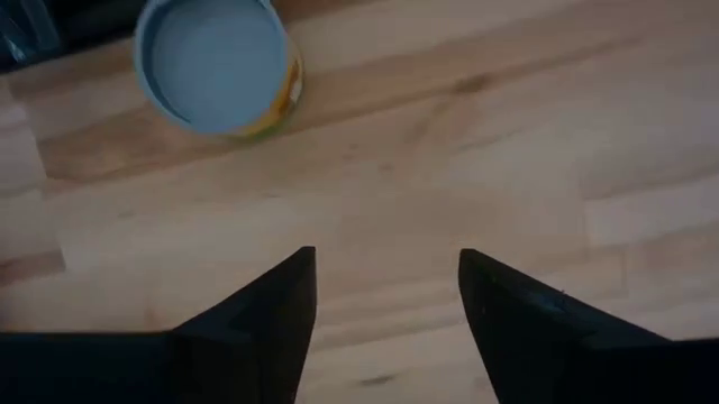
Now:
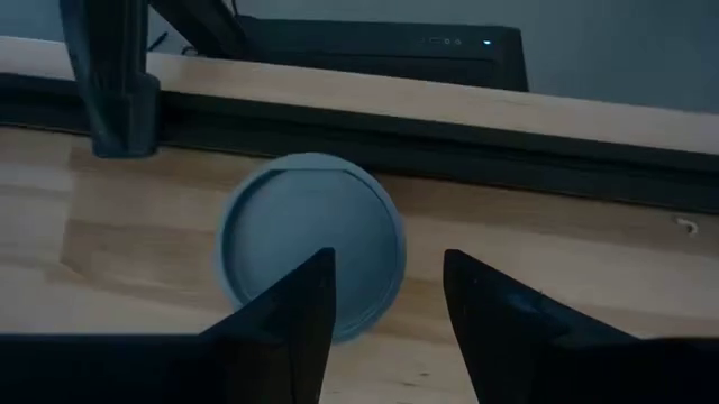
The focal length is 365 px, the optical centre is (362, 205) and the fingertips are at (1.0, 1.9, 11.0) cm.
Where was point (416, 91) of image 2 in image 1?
out of view
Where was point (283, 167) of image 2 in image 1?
[167, 1]
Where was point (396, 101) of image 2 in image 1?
out of view
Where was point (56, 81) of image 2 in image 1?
out of view
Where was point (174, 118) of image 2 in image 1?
[65, 11]
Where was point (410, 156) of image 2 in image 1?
out of view
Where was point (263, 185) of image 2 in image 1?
[161, 25]
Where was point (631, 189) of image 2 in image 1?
out of view
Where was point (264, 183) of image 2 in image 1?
[161, 22]
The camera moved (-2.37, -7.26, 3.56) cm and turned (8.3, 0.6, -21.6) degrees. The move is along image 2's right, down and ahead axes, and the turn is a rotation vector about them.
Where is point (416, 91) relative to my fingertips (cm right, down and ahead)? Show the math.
In image 1: out of view, so can't triangulate
Depth ≈ 13.5 cm
Right of the camera = (x − centre x) × depth / focal length = (416 − 362) × 13.5 / 365 = 2.0 cm
Down from the camera = (y − centre y) × depth / focal length = (91 − 205) × 13.5 / 365 = -4.2 cm
Offset = (right, down, depth) − fingertips = (2.0, -4.2, 13.5) − (1.0, 1.9, 11.0) = (1.0, -6.1, 2.5) cm
Between the fingers? no
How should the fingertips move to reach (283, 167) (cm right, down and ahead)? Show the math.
In image 1: (167, 1)
Lens distortion: small
Without the rotation = (167, 1) rotated by (-8.3, -0.6, 21.6) degrees = (251, 12)
Disparity in y = 12 − 167 = -155 px
Pixels from centre = 12 − 205 = -193 px
Depth = (focal length × move down − pixels from centre × move ahead) / disparity = (365 × (-7.26) − (-193) × 3.56) / (-155) = (-2649.9 − (-687.08)) / (-155) = -1962.82 / (-155) = 12.7 cm
Right of the camera = (x − centre x) × depth / focal length = (283 − 362) × 12.7 / 365 = -2.7 cm
Down from the camera = (y − centre y) × depth / focal length = (167 − 205) × 12.7 / 365 = -1.3 cm
Offset = (right, down, depth) − fingertips = (-2.7, -1.3, 12.7) − (1.0, 1.9, 11.0) = (-3.7, -3.2, 1.7) cm
Between the fingers? no
